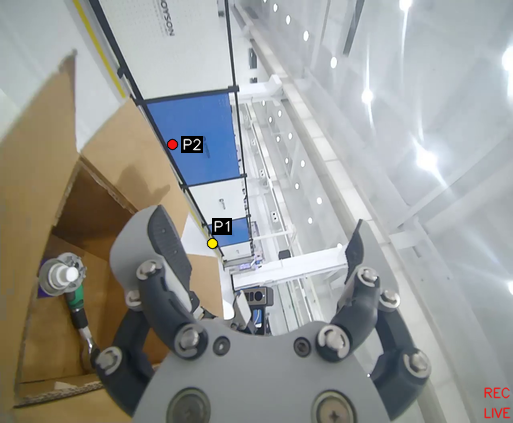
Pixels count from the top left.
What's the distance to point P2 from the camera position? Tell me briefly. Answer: Seen from the camera, point P2 lies at a depth of 2.57 meters.
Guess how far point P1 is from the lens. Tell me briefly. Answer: Point P1 appears at a camera distance of 5.00 meters.
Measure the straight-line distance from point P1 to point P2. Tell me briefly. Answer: A straight line from point P1 to point P2 would be 3.00 meters long.
